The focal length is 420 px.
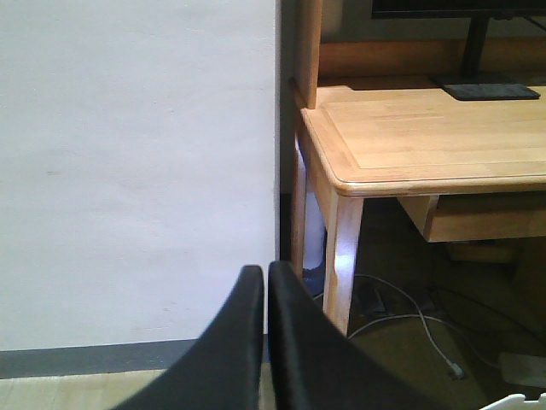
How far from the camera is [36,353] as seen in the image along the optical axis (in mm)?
1103

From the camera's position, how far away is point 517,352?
123.0 centimetres

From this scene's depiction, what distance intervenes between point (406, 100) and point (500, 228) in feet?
1.11

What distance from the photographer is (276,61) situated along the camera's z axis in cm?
77.3

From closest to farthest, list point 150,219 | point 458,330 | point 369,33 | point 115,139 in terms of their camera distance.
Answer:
point 115,139 → point 150,219 → point 369,33 → point 458,330

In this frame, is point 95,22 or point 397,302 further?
point 397,302

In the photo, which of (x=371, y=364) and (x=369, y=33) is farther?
(x=369, y=33)

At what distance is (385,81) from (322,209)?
1.431 feet

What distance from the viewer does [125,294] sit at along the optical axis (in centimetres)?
102.9

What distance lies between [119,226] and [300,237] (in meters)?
0.52

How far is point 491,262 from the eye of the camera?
5.077ft

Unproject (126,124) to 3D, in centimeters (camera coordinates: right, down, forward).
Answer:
(-26.6, -12.1, 81.1)

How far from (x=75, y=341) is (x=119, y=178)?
51.2 centimetres

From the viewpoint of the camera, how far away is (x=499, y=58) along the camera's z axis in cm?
103.1

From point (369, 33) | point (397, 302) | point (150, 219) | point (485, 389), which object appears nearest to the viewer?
point (150, 219)

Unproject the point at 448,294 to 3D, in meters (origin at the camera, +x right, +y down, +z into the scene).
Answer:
(0.611, 0.357, 1.423)

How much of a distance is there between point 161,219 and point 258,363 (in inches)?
34.71

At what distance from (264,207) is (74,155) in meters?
0.40

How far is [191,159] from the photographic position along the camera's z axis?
858 millimetres

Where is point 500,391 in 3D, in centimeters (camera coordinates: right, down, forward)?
(61.9, 53.9, 112.2)

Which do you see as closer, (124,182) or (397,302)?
(124,182)

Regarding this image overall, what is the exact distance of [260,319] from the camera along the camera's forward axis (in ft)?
0.29

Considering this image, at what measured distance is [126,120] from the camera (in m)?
0.81
